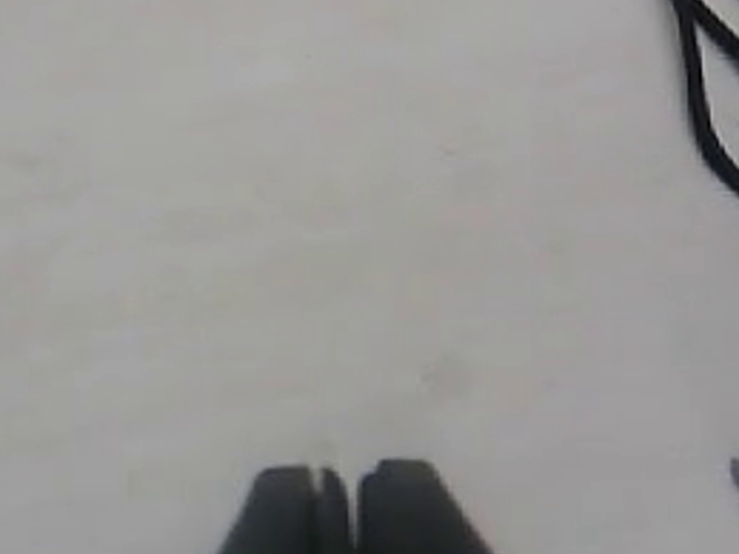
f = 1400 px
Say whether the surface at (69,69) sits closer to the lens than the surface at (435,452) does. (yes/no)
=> No.
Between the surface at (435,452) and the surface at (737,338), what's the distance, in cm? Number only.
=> 11.3
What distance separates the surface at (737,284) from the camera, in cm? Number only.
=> 48.6
